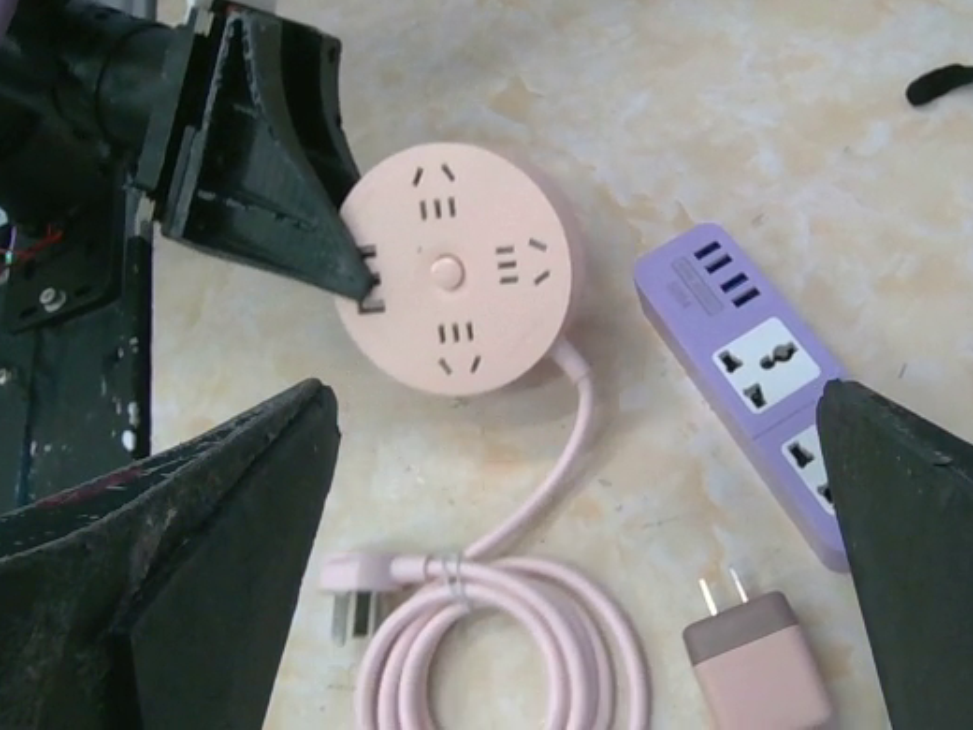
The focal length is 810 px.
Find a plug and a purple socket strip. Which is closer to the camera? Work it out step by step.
Plug: at (755, 665), depth ≈ 28.2 cm
Purple socket strip: at (755, 360), depth ≈ 34.0 cm
Comparison: 28.2 < 34.0
Closer to the camera: plug
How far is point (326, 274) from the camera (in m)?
0.34
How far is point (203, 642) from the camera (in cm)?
9.7
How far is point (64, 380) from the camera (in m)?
0.45
